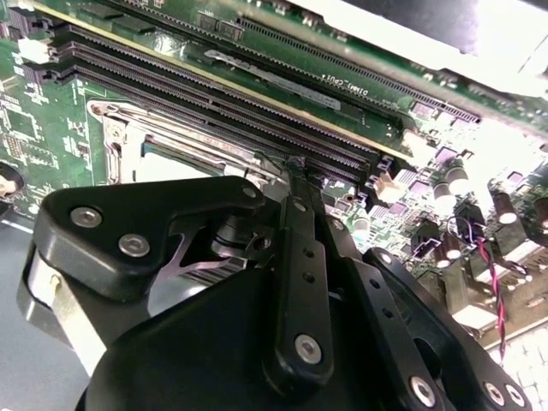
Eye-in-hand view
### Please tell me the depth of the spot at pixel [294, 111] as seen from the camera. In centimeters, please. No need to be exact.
Close to 10 centimeters.

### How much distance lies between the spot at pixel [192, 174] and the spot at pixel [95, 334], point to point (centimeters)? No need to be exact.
About 11 centimeters.

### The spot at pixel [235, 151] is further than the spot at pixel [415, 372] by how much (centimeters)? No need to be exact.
Depth difference is 9 centimeters.

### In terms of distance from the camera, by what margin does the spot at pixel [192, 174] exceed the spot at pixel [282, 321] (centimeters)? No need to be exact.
by 10 centimeters

